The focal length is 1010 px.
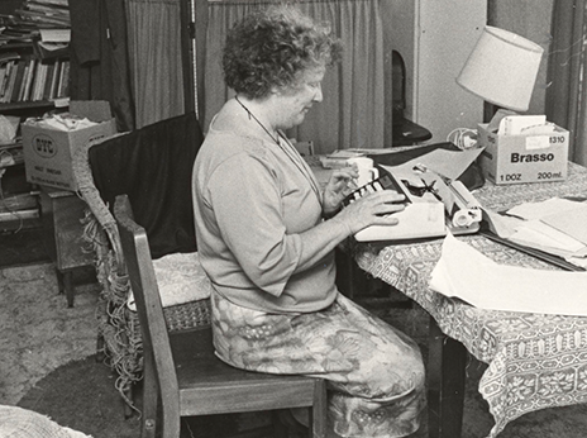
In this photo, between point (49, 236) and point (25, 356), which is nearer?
point (25, 356)

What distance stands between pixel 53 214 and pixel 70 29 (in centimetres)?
101

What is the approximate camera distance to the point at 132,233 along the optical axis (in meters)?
2.17

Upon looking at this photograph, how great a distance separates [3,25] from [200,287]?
8.39 ft

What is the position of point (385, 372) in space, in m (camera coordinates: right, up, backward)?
(0.22, -0.37, -2.44)

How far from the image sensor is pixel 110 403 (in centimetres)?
323

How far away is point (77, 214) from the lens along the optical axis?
412cm

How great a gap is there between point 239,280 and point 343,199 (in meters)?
0.43

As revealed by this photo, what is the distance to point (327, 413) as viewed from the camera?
249cm

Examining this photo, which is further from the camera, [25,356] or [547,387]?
[25,356]

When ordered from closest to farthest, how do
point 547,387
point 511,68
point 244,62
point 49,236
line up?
point 547,387
point 244,62
point 511,68
point 49,236

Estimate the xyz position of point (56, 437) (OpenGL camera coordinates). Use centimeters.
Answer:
(-57, -52, -248)

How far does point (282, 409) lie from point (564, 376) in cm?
91

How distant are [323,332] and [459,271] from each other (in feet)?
1.32

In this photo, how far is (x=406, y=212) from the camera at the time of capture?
2.49m

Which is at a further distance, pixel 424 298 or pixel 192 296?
pixel 192 296

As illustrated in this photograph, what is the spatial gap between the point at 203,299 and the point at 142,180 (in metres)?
0.64

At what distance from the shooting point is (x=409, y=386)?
8.09 ft

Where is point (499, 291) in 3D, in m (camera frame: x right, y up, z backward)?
(0.44, -0.16, -2.17)

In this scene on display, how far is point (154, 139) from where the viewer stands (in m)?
3.31

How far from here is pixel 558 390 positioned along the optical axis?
2030 millimetres

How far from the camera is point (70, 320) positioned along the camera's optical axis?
389cm

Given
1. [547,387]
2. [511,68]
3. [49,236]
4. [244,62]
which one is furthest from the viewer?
[49,236]
